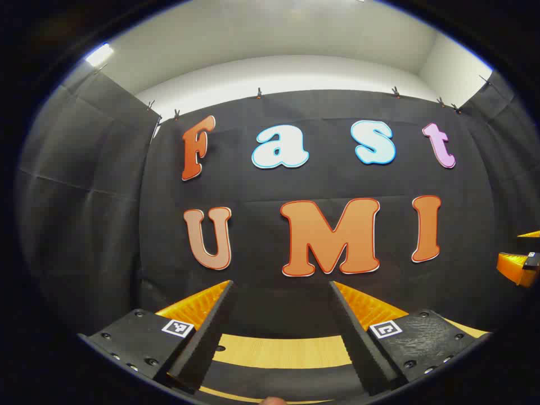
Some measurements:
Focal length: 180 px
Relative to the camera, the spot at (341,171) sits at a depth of 608mm.
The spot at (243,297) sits 660mm from the camera.
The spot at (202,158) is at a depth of 782mm.
